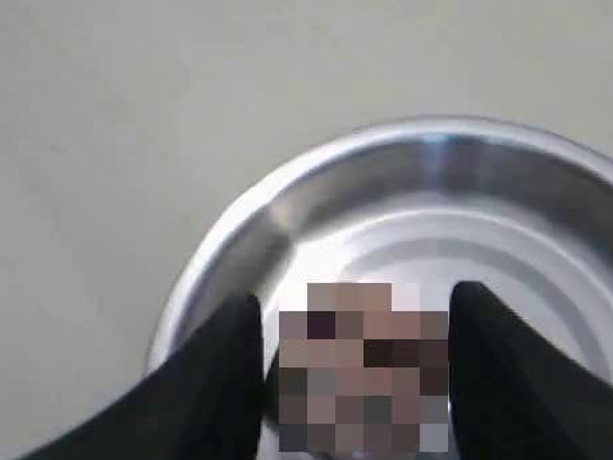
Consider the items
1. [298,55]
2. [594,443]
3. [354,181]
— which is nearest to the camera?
[594,443]

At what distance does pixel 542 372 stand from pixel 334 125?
19.7cm

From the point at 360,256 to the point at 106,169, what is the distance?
114 millimetres

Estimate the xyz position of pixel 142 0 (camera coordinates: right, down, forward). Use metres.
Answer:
(-0.076, -0.107, 0.305)

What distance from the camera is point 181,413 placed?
0.08m

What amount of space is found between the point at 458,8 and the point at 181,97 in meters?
0.12

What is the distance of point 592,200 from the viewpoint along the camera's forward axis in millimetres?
210

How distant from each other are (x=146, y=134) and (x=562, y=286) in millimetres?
176

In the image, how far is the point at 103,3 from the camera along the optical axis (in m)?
0.31

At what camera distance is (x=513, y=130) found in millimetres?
209

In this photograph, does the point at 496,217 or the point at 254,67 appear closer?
the point at 496,217

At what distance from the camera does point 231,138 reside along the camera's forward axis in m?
0.28

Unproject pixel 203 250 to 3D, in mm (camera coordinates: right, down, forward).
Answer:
(-33, 6, 213)

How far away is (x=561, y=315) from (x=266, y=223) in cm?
10.7

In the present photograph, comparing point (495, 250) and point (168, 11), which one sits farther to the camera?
point (168, 11)

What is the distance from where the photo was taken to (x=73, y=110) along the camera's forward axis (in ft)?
0.96

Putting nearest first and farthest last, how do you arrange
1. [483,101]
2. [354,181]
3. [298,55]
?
1. [354,181]
2. [483,101]
3. [298,55]

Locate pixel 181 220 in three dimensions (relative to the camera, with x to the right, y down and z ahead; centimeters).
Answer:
(-5.0, -0.4, 26.8)

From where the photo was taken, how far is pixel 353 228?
0.814 ft

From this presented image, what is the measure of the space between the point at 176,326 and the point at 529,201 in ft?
0.42

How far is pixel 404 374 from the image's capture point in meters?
0.12

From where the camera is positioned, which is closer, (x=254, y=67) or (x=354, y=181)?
(x=354, y=181)

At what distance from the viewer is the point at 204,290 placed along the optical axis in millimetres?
216
